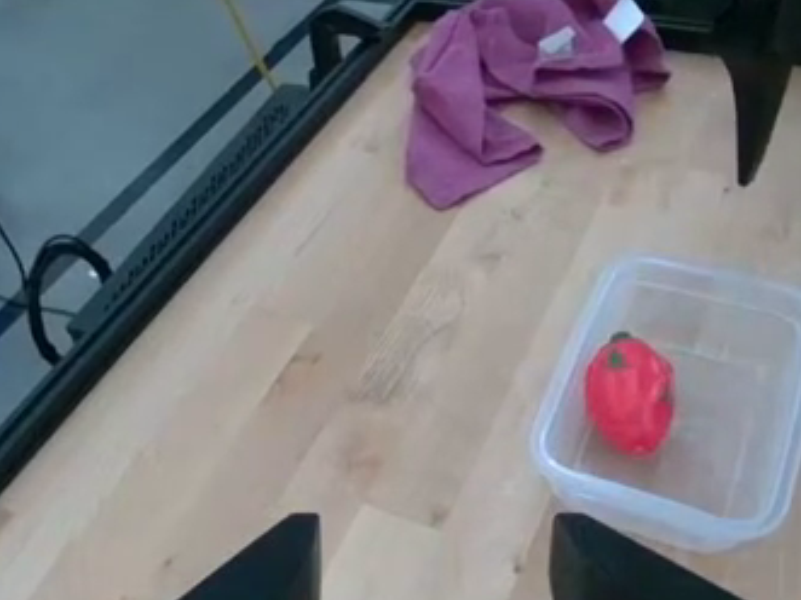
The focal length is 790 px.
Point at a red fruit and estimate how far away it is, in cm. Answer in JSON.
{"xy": [632, 410], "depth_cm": 40.2}
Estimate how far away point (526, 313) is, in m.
0.51
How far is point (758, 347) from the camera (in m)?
0.45
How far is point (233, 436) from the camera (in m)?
0.47
